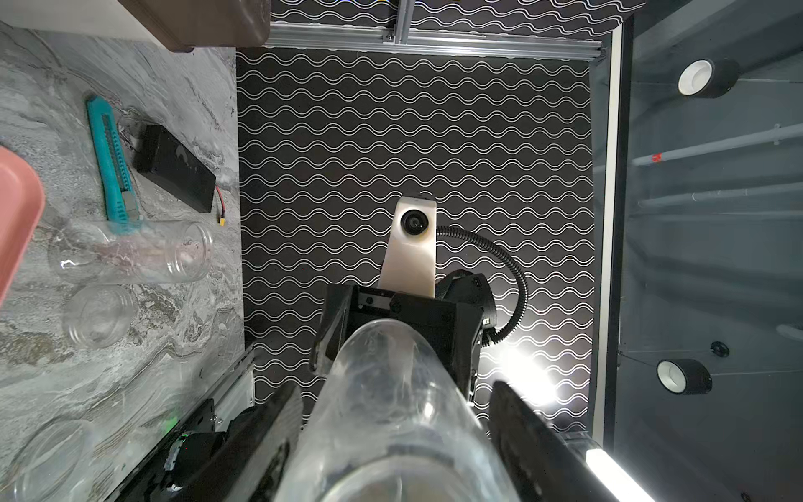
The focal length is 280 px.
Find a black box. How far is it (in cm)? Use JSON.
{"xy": [165, 162], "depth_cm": 39.0}
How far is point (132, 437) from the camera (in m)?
0.37
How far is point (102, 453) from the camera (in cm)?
32.6
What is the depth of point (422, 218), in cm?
24.4
